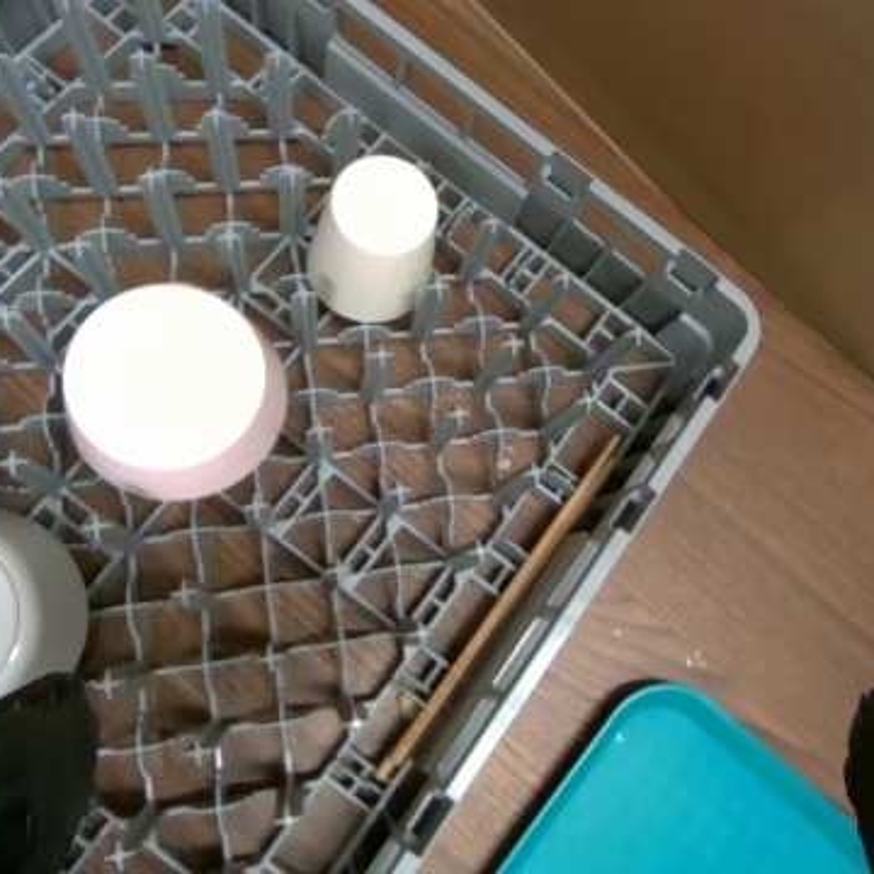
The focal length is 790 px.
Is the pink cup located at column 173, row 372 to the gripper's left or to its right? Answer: left
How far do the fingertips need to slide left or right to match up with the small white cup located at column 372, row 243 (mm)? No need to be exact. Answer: 54 left
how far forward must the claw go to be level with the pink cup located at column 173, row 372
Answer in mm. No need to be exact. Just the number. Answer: 303
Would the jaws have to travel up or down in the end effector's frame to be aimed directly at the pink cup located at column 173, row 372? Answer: down
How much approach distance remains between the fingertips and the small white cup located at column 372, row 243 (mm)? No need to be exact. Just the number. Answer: 349
